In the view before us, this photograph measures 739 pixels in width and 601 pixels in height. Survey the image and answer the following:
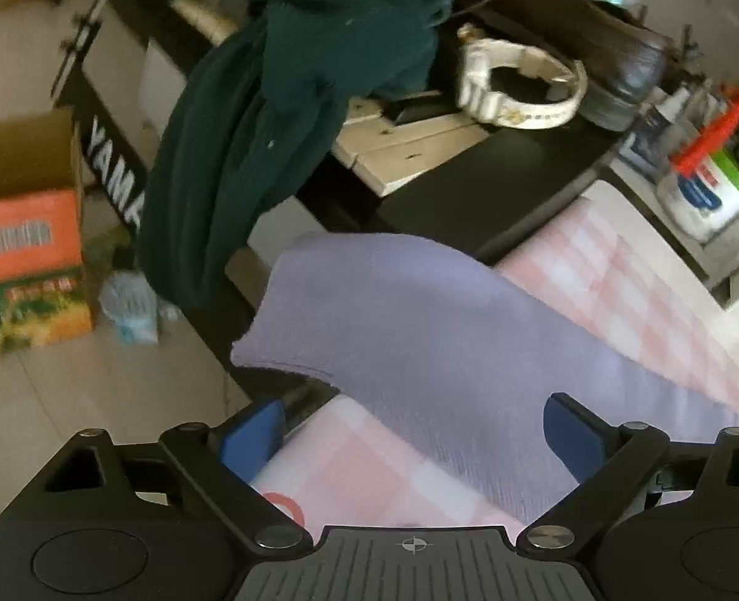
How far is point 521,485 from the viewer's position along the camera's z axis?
161 mm

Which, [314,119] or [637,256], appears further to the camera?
[637,256]

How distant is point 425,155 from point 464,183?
2.6cm

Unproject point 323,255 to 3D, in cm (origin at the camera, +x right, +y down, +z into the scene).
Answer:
(-1.9, -1.8, 19.3)

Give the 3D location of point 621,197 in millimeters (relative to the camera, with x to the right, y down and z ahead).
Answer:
(234, -97, 382)

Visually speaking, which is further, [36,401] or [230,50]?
[36,401]

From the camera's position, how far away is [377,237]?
201 millimetres

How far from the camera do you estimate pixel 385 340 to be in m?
0.17

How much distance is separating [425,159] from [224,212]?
0.343 feet

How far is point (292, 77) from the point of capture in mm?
173

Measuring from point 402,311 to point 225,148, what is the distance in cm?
11.0

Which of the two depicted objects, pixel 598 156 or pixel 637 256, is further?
pixel 637 256

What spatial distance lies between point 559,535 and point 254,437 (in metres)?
0.08

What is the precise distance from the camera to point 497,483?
0.516 ft

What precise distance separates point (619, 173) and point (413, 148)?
0.31 m

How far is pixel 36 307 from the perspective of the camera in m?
0.65

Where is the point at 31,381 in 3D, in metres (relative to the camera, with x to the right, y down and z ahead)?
(-0.609, 0.147, 0.660)

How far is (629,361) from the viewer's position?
238mm

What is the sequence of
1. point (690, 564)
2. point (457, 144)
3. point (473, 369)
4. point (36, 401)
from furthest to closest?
point (36, 401)
point (457, 144)
point (473, 369)
point (690, 564)

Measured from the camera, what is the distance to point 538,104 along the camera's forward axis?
9.93 inches

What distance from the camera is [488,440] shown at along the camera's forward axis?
167mm

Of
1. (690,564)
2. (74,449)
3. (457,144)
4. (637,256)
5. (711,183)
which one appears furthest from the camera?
(711,183)

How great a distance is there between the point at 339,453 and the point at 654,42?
0.33 meters
